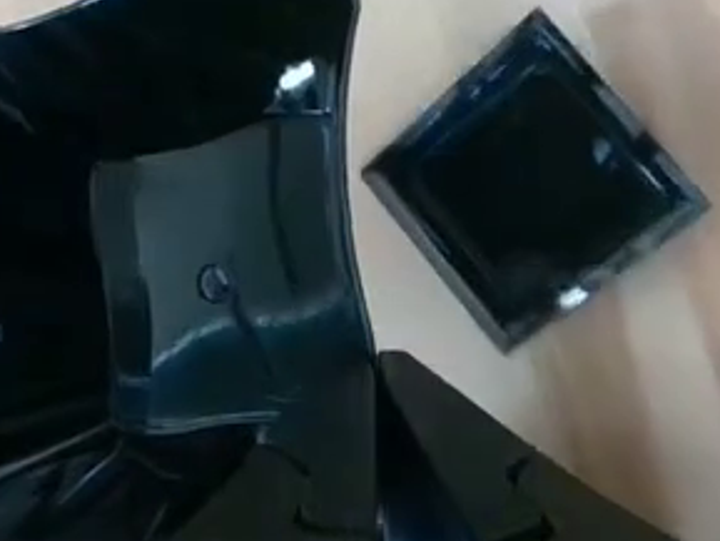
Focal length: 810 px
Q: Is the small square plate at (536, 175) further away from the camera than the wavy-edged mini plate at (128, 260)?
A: yep
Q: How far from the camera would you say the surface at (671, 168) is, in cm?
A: 19.3 centimetres
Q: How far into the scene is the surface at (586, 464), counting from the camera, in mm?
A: 224 millimetres
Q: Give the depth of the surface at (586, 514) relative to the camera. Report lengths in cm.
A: 6.6 centimetres
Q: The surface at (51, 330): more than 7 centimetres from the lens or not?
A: yep
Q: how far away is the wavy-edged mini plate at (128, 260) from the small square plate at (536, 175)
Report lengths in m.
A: 0.108 metres
